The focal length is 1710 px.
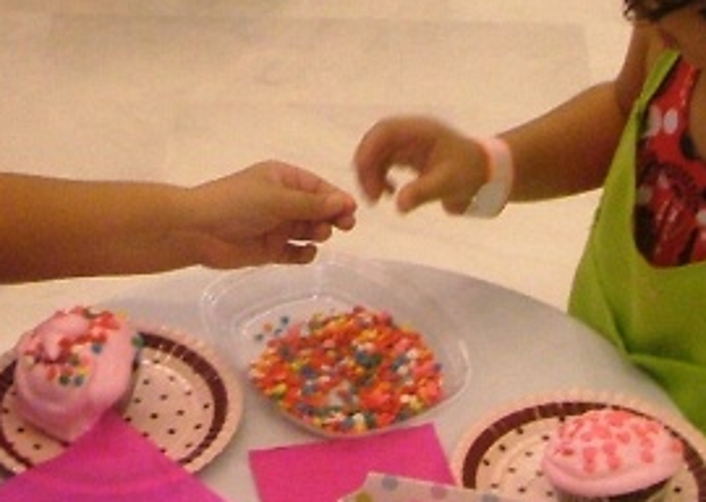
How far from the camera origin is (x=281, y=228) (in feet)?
4.15

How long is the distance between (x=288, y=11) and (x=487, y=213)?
1.55m

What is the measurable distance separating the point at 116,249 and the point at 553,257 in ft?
3.89

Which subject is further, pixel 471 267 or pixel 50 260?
pixel 471 267

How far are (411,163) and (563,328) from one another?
0.60 ft

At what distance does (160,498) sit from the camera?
1.12 metres

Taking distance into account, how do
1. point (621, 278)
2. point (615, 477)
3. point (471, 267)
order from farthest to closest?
point (471, 267) > point (621, 278) > point (615, 477)

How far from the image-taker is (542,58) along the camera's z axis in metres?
2.76

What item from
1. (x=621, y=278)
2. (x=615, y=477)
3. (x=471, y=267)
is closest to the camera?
(x=615, y=477)

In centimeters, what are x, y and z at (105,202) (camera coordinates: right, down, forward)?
(-18, -4, 125)

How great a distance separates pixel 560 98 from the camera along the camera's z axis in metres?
2.65

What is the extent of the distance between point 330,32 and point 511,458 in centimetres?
172

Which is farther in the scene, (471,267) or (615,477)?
(471,267)

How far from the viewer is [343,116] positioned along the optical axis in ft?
8.58

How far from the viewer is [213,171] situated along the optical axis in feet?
8.15

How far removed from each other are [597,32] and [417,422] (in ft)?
5.67

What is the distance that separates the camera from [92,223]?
1239 millimetres

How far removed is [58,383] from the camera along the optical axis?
1.15 meters

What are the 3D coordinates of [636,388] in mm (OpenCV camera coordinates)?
(201, 97, 1238)

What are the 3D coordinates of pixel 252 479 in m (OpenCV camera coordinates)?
(-0.07, 0.15, 1.15)

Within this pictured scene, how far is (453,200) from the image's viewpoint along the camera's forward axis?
1.35 metres

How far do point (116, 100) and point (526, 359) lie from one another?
4.91 ft

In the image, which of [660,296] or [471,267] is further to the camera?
[471,267]
